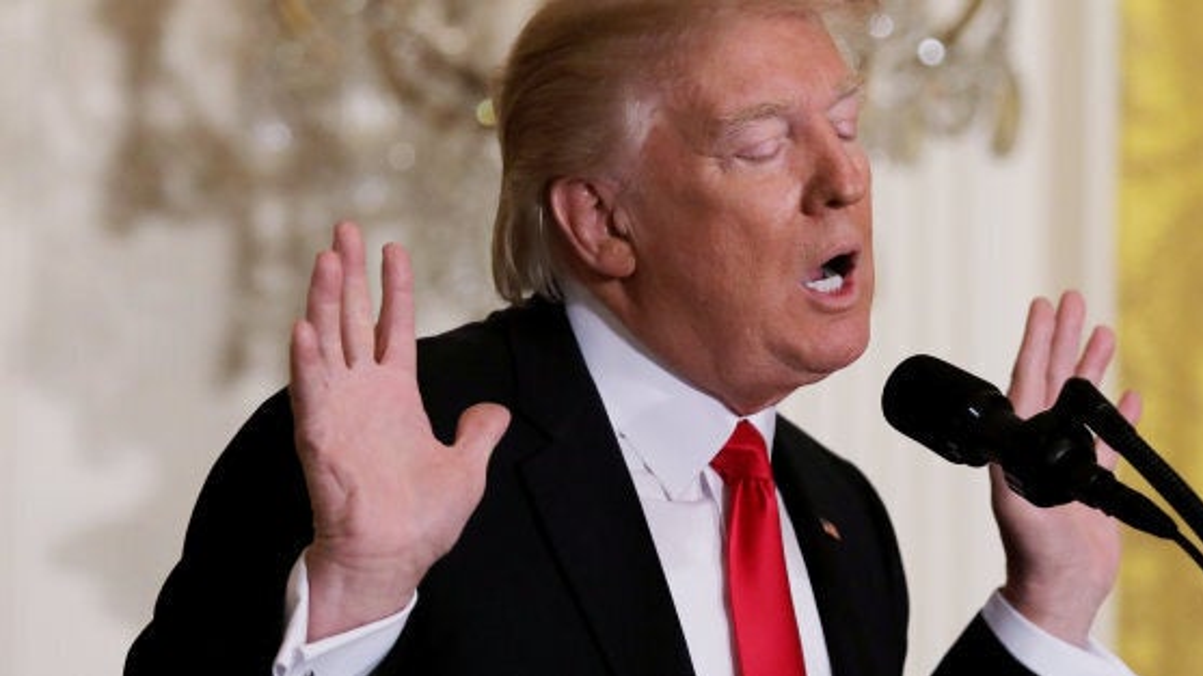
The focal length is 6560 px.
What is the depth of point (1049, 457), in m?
3.659
